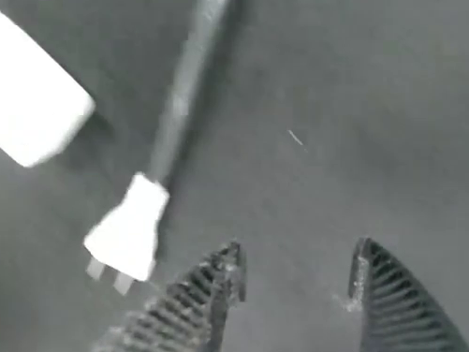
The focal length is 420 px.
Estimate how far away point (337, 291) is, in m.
0.19
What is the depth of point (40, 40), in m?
0.15
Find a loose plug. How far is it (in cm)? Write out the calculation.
Position in the image: (126, 231)
Edges: (103, 217), (156, 249)
Span in the image = √((156 - 103)² + (249 - 217)²) = 62 px
Actual span ≈ 2.5 cm
Distance from the camera = focal length · actual span / span in the image = 420 · 2.5 / 62 = 16.9 cm
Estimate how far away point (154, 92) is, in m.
0.15
